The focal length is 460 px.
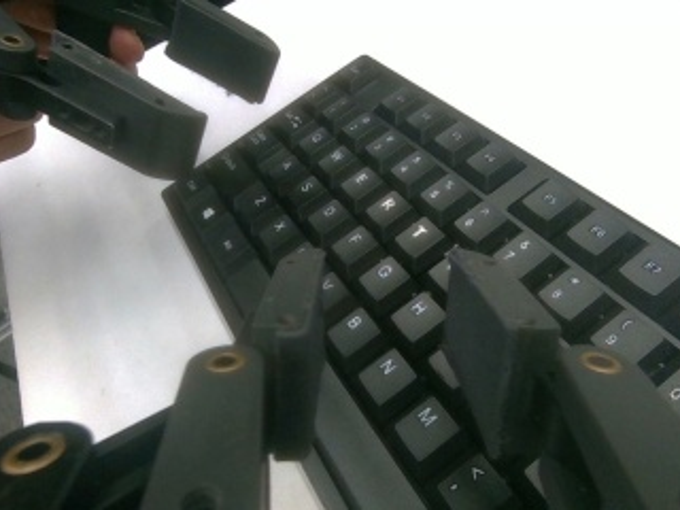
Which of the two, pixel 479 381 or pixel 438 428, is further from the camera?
pixel 438 428

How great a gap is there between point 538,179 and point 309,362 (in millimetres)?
125

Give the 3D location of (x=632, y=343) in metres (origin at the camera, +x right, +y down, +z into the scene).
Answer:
(0.078, 0.023, 0.121)

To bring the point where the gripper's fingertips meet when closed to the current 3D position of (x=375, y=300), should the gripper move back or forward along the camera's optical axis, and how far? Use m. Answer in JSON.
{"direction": "forward", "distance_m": 0.040}

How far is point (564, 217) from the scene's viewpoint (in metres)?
0.15

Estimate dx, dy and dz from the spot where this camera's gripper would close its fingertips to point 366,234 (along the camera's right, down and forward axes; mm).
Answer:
(0, -14, 57)

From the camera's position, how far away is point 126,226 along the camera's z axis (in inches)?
9.52

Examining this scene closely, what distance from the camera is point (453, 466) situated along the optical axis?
12.0 cm

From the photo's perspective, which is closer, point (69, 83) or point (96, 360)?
point (69, 83)

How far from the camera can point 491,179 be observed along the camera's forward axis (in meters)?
0.17

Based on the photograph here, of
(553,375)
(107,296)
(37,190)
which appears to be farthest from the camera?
(37,190)

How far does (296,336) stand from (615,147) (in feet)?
0.58

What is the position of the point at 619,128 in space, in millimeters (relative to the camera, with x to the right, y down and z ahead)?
(118, -53, 192)

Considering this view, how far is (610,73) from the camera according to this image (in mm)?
212

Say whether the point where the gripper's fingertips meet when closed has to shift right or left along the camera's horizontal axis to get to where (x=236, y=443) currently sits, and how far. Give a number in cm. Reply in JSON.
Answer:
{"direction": "left", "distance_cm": 2.2}

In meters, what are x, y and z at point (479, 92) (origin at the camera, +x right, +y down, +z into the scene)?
(0.069, -0.081, 0.228)

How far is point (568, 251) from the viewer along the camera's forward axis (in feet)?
0.47

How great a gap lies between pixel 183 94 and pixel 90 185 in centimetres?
8.4

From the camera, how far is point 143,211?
0.803ft

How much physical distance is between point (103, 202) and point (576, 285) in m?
0.24

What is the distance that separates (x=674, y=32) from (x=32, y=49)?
26.1 cm

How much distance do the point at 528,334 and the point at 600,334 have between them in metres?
0.07

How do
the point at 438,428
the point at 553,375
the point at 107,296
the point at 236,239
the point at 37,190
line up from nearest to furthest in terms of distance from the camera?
the point at 553,375
the point at 438,428
the point at 236,239
the point at 107,296
the point at 37,190

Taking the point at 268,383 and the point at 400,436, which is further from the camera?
the point at 400,436

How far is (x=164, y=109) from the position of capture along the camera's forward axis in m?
0.09

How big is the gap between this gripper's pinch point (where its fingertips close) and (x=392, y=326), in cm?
4.0

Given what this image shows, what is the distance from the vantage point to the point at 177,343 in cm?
19.1
